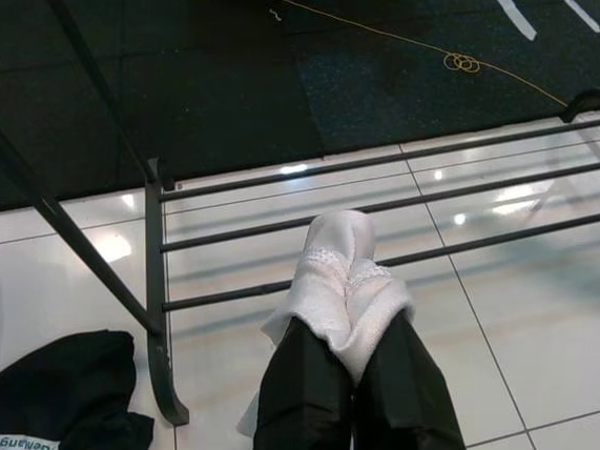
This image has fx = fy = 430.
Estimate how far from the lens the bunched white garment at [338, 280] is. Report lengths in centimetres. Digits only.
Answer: 9.0
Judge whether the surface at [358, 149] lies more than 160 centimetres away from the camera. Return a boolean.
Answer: false
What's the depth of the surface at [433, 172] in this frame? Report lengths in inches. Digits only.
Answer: 37.1
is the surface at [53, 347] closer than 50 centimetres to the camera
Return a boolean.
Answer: false
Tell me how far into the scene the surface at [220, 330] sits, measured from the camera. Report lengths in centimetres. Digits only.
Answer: 75.6
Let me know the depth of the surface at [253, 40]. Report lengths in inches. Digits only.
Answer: 46.2
